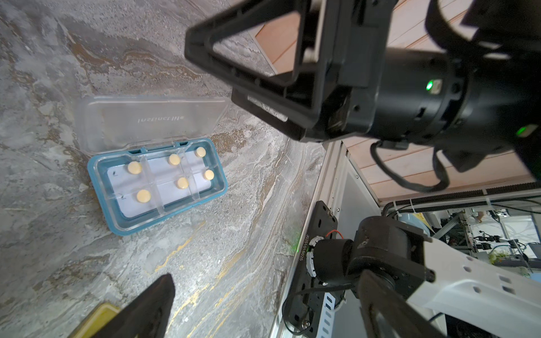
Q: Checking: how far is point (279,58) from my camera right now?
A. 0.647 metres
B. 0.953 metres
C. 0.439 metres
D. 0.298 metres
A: C
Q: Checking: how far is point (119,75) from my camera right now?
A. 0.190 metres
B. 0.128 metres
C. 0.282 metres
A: A
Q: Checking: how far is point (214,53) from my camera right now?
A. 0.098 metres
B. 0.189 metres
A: A
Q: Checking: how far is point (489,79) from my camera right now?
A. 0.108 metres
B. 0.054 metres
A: A
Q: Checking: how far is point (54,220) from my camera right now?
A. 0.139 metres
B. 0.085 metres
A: A
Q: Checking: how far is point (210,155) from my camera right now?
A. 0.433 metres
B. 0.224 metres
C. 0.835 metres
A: B
